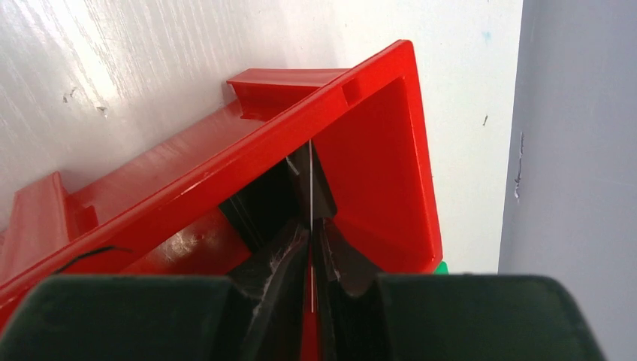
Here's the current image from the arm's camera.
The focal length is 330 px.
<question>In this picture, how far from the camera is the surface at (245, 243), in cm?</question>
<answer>18.0 cm</answer>
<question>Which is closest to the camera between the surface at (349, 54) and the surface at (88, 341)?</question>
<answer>The surface at (88, 341)</answer>
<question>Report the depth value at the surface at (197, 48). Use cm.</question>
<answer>14.4 cm</answer>
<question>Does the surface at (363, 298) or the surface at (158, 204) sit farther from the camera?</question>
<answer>The surface at (158, 204)</answer>
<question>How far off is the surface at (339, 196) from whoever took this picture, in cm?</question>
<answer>20.2 cm</answer>
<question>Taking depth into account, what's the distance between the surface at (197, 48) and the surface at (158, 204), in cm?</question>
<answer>9.5 cm</answer>
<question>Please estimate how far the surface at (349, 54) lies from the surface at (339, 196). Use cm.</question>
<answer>8.9 cm</answer>
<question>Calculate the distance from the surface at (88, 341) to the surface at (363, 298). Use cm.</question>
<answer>2.6 cm</answer>
